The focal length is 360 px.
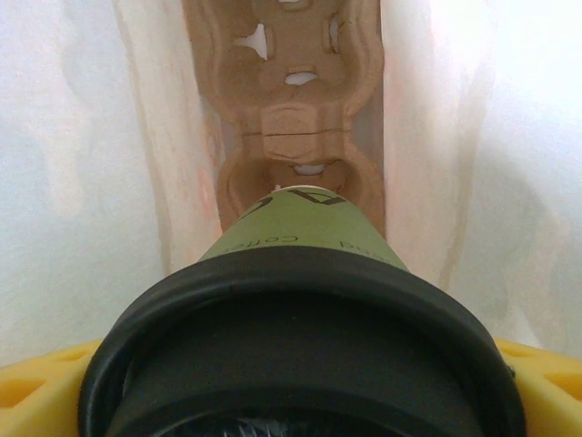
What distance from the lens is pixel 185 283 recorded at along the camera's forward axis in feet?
0.201

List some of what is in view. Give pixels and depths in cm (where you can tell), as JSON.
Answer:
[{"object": "brown pulp carrier", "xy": [291, 118]}, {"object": "black lid", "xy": [300, 346], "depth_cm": 5.4}, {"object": "takeout coffee", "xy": [300, 238]}]

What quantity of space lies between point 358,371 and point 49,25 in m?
0.281

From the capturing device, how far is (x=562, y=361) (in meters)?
0.073

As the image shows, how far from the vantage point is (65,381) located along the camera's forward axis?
68 millimetres

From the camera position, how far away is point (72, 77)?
235mm

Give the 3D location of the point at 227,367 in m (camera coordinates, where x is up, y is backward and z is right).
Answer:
(-0.022, -0.053, -0.009)

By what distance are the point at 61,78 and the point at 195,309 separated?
0.245 meters

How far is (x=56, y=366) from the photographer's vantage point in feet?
0.238

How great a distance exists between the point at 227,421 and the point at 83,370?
3.4cm

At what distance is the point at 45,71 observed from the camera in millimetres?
237

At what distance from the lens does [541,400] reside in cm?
6.2

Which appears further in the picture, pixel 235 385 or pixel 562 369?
pixel 562 369

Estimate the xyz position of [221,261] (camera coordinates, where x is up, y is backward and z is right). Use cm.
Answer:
(-0.8, -6.5, -1.2)

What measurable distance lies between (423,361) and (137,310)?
0.050 m

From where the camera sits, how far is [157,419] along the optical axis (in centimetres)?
5.2

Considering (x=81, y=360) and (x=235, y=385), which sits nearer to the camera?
(x=235, y=385)
